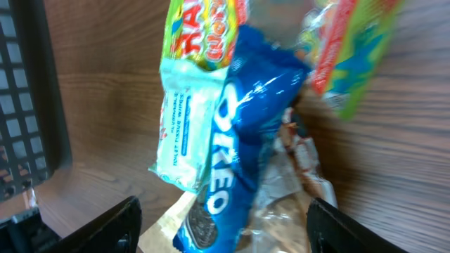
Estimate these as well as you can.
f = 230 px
(1) I need to line up with the blue Oreo packet. How far sideways? Answer in mm. A rough figure will do.
Solution: 24 millimetres to the right
(2) Would the gripper still be short of the blue Oreo packet after advancing 30 millimetres in the direction it points?
Solution: Yes
(3) Vertically, in the gripper's view, how far is the blue Oreo packet from the jaws' center line? Answer in mm. A rough figure will do.
Solution: 43 millimetres up
